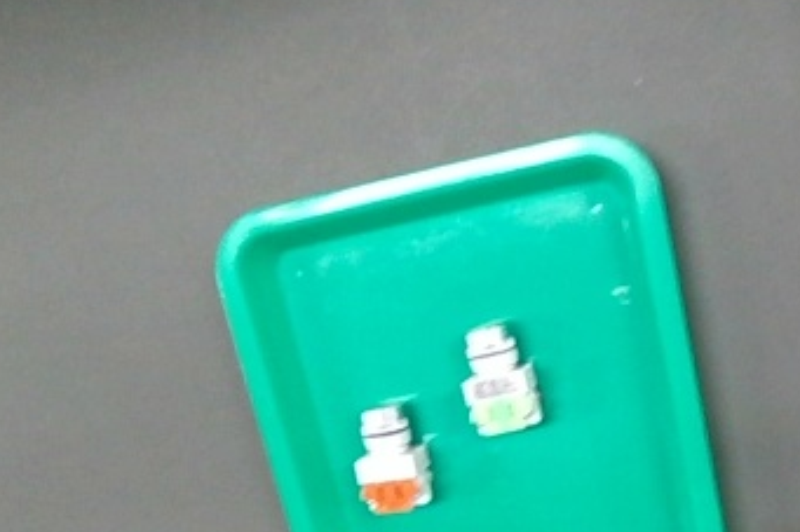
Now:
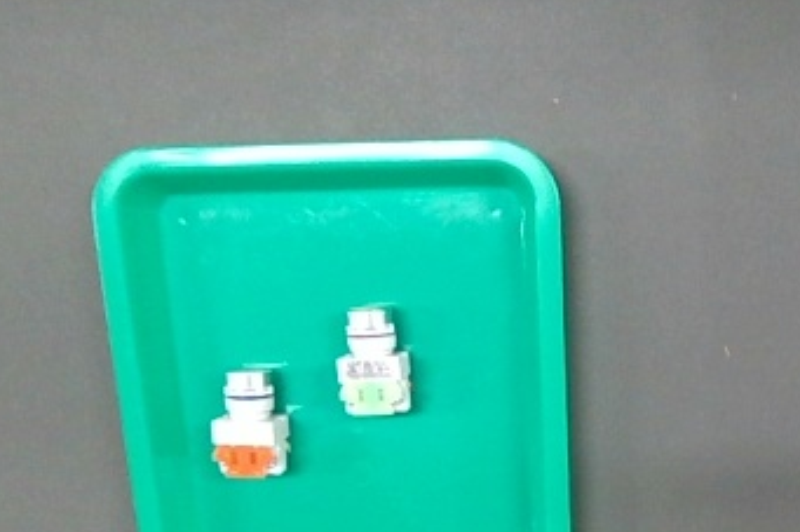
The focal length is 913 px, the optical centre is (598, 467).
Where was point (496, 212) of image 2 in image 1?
[596, 207]
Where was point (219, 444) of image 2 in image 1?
[365, 483]
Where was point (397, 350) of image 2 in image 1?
[520, 363]
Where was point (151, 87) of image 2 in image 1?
[251, 151]
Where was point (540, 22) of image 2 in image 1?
[611, 4]
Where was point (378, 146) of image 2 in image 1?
[470, 164]
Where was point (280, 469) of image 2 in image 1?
[426, 499]
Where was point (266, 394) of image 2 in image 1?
[401, 428]
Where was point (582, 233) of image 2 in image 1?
[688, 212]
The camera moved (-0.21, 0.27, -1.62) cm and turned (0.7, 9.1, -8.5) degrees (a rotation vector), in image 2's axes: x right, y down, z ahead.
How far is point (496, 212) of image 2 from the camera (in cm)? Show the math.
Same point in image 1: (596, 207)
Lens distortion: small
Without the rotation = (596, 207) rotated by (-0.7, -9.1, 8.5) degrees = (489, 208)
Shift in x = 489 - 496 = -7 px, too small to triangulate
Depth by eye ≈ 53.3 cm
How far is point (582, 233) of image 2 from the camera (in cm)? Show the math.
Same point in image 1: (688, 212)
Lens distortion: small
Without the rotation = (688, 212) rotated by (-0.7, -9.1, 8.5) degrees = (579, 231)
Shift in x = 579 - 582 = -3 px, too small to triangulate
Depth by eye ≈ 53.8 cm
